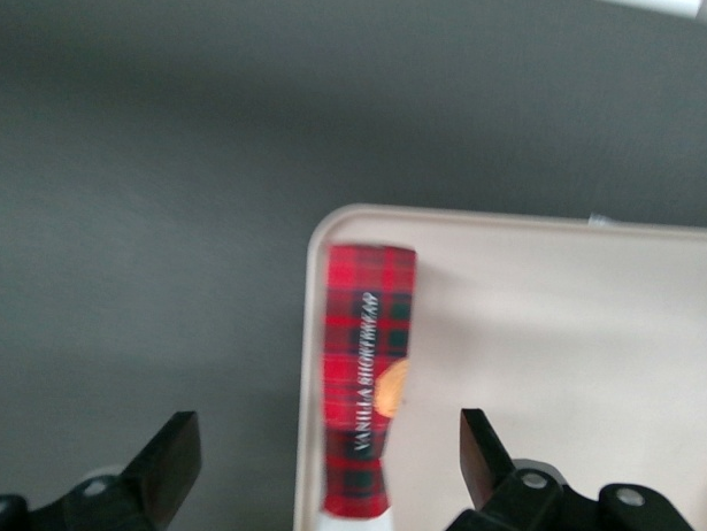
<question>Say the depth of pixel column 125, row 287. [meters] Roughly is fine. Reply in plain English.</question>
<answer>From the viewpoint of this photo, pixel column 125, row 287 is 0.30 m away.</answer>
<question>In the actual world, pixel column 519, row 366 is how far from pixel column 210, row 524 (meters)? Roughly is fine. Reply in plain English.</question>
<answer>The direct distance between pixel column 519, row 366 and pixel column 210, row 524 works out to 0.25 m.</answer>
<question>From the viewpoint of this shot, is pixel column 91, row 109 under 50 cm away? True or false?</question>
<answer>true</answer>
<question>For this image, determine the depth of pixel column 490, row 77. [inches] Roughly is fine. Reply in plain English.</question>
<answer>Seen from the camera, pixel column 490, row 77 lies at a depth of 13 in.</answer>
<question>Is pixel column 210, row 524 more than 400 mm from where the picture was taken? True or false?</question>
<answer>false</answer>
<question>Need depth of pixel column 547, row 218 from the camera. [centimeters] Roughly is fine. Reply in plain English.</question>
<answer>Seen from the camera, pixel column 547, row 218 lies at a depth of 33 cm.</answer>
